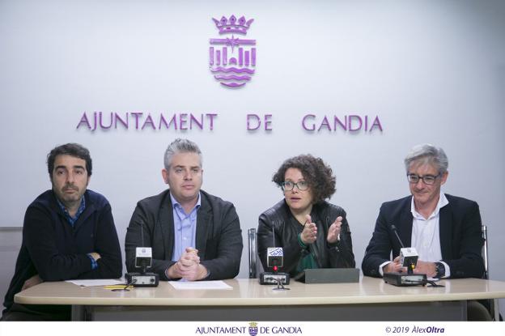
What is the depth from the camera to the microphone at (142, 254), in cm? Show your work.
Edges: (140, 222), (156, 286)
True size across the line of sight ≈ 35.7 cm
Size in the image = √((156 − 140)² + (286 − 222)²) = 66 px
Focal length ≈ 620 px
Distance from the camera = focal length × true size / size in the image = 620 × 35.7 / 66 = 335.4 cm
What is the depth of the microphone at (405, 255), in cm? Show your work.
Edges: (395, 226), (395, 285)
True size across the line of sight ≈ 33.8 cm
Size in the image = 285 − 226 = 59 px
Distance from the camera = focal length × true size / size in the image = 620 × 33.8 / 59 = 355.2 cm
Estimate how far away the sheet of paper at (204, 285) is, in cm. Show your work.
Edges: (170, 285), (229, 285)
True size across the line of sight ≈ 32.5 cm
Size in the image = 229 − 170 = 59 px
Distance from the camera = focal length × true size / size in the image = 620 × 32.5 / 59 = 341.5 cm
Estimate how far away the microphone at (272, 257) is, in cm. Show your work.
Edges: (273, 226), (259, 282)
True size across the line of sight ≈ 32.9 cm
Size in the image = √((273 − 259)² + (282 − 226)²) = 58 px
Distance from the camera = focal length × true size / size in the image = 620 × 32.9 / 58 = 351.7 cm
